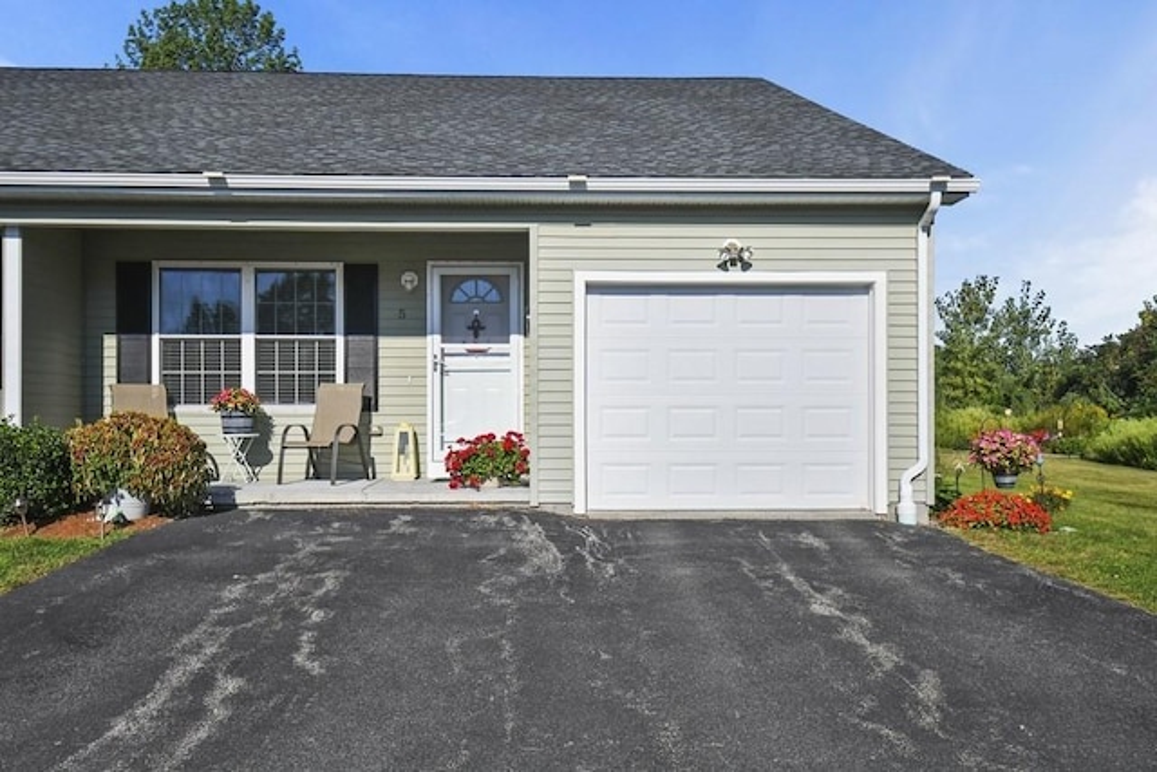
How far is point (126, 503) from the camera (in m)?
5.961
